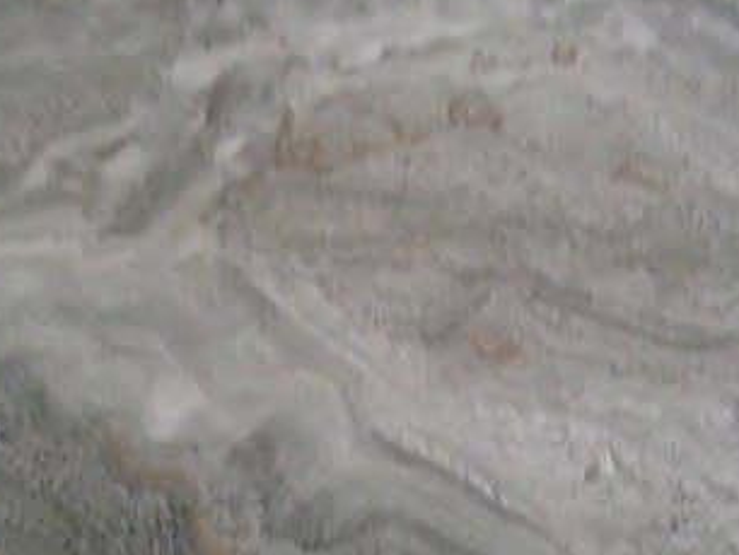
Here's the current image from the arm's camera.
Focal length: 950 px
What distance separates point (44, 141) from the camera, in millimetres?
236 millimetres
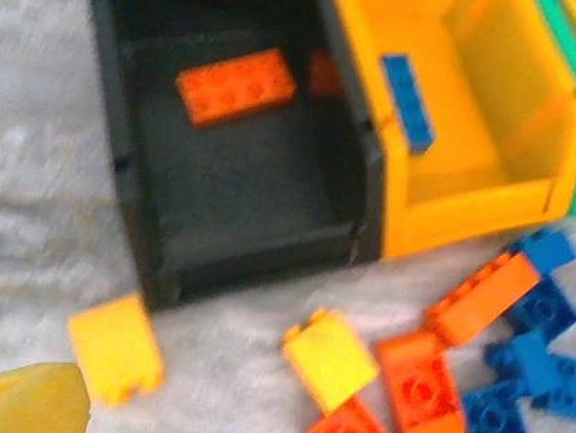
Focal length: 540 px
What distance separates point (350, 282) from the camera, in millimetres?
312 millimetres
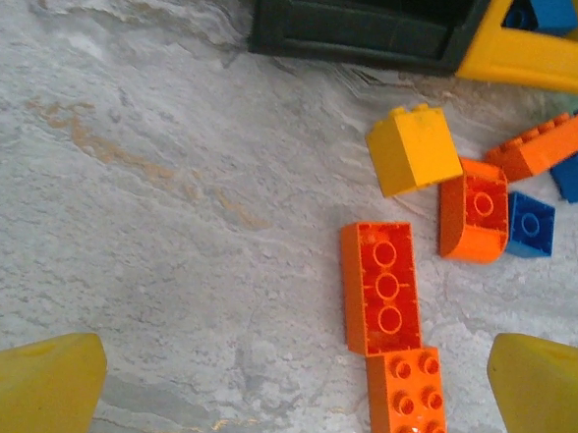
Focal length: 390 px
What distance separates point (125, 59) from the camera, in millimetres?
191 millimetres
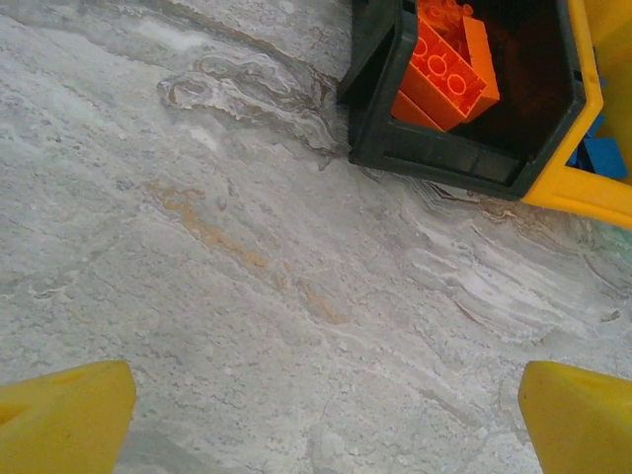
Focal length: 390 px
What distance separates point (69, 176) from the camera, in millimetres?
180 millimetres
